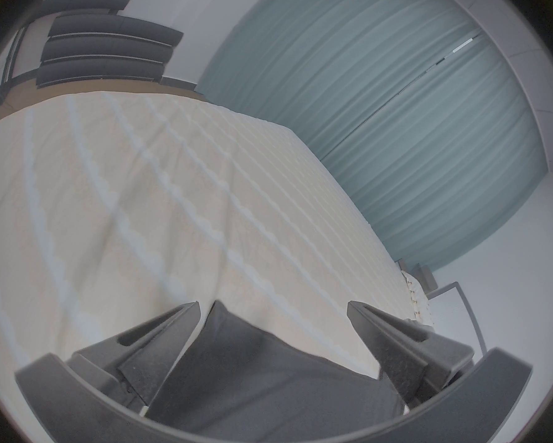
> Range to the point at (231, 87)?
1347 millimeters from the camera.
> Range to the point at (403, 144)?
1017 millimeters from the camera.
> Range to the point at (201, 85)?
1439 millimeters from the camera.
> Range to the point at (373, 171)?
1200 millimeters from the camera.
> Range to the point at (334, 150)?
1258 millimeters from the camera.
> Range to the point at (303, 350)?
172 millimeters from the camera.
